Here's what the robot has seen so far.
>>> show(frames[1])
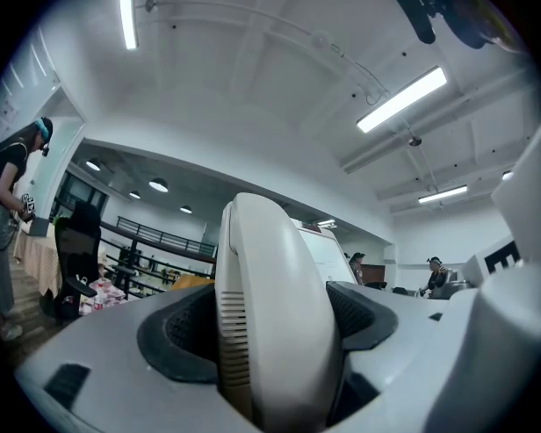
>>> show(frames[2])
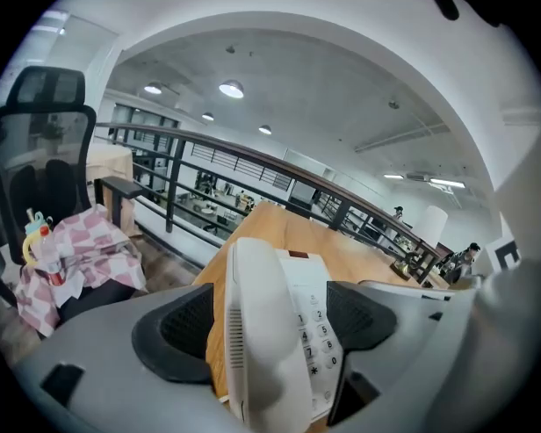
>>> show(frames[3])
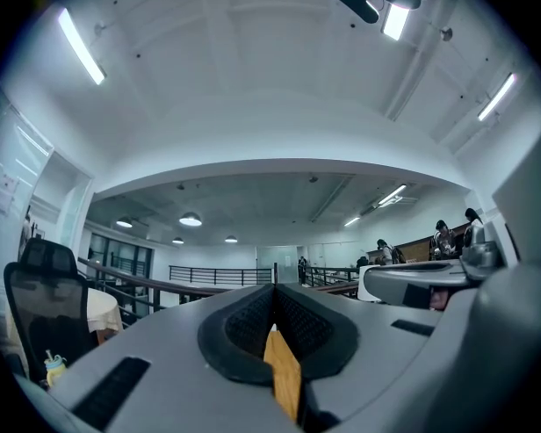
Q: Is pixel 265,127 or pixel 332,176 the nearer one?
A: Pixel 265,127.
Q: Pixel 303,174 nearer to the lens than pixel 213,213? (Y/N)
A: Y.
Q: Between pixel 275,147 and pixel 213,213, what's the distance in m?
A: 4.7 meters.
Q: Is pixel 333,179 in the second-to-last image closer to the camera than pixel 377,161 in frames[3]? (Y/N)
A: N.
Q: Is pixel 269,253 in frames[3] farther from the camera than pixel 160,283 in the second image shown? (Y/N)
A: Y.
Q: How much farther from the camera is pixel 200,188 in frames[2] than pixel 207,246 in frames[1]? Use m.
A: 1.2 meters.
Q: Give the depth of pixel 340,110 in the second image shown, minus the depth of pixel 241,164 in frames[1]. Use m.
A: 1.2 meters.
